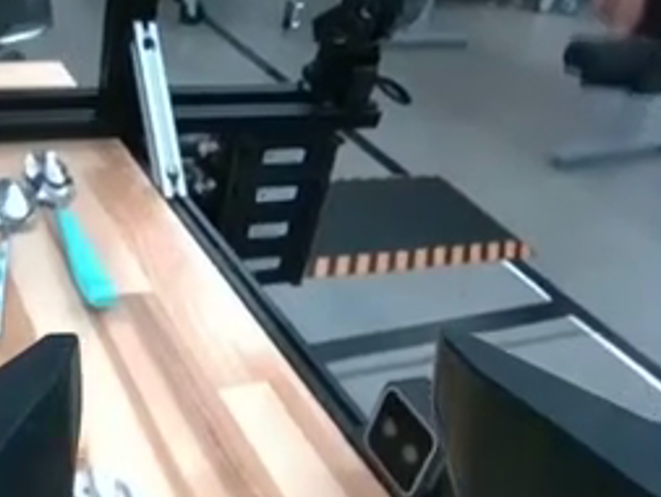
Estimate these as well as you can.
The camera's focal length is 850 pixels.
How far is the surface at (x=458, y=121) from the surface at (x=108, y=218) (inches)? Roughly is fine. Leave out the unit.
=> 116
How far is the surface at (x=421, y=304) from the surface at (x=189, y=411) (inches)? Roughly is fine. Leave out the unit.
=> 72
How far is the surface at (x=544, y=388) from the surface at (x=218, y=493) (inches)? Roughly is fine. Leave out the unit.
=> 14
Which is the more distant of the surface at (x=108, y=218) and the surface at (x=458, y=121)?
=> surface at (x=458, y=121)
does the surface at (x=544, y=388) exceed 9.1in in distance from the camera
=> no
What's the depth to the surface at (x=218, y=493) (inches)? Roughly is fine. Leave out the unit.
=> 16
